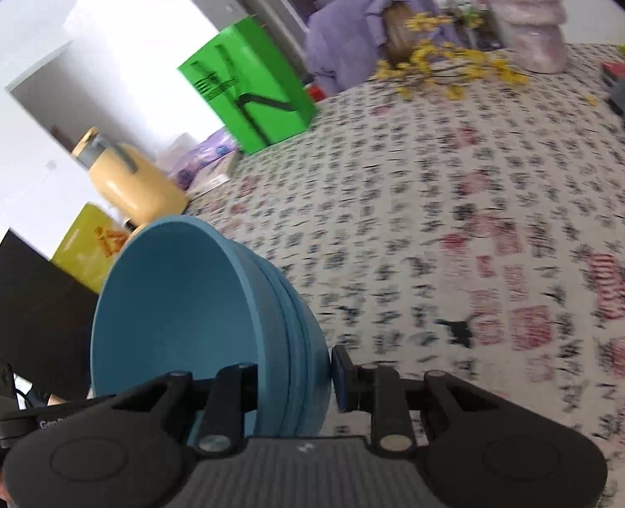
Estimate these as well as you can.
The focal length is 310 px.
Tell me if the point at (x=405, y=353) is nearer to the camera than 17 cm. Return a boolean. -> False
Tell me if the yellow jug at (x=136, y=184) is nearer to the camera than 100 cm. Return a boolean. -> True
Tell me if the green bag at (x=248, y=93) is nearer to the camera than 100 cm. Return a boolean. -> True
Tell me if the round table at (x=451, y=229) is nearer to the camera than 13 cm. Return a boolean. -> False
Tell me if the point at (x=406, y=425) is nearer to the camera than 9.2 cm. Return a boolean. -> True
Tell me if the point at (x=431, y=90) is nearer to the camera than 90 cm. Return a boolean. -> True
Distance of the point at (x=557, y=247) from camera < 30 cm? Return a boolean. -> True
